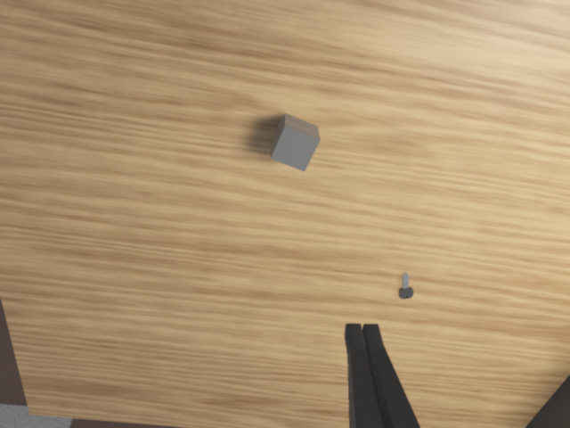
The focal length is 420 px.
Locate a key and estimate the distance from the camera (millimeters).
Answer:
(405, 289), 570 millimeters

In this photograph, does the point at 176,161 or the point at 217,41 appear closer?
the point at 217,41

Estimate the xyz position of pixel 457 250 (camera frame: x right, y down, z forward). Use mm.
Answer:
(223, 47, 539)

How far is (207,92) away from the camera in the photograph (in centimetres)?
42.5

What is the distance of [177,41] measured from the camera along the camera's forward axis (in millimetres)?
398

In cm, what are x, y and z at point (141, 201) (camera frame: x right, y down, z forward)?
(-17.0, -1.4, 49.2)

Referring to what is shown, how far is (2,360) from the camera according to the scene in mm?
2006

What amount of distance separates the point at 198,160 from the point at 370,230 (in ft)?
0.74

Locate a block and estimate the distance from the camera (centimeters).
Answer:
(295,142), 41.5 centimeters

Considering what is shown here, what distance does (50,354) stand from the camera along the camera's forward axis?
2.072 feet

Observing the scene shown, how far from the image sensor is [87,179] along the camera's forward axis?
475 mm

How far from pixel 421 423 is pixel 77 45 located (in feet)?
2.55

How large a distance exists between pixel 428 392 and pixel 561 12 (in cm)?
57.9

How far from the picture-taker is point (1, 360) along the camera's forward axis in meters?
2.01

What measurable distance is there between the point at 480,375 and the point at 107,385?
60.6 cm

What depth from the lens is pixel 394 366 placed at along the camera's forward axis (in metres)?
0.66

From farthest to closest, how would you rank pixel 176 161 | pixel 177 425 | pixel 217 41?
pixel 177 425 > pixel 176 161 > pixel 217 41

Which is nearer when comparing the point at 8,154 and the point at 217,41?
the point at 217,41

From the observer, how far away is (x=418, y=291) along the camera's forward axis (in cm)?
57.6
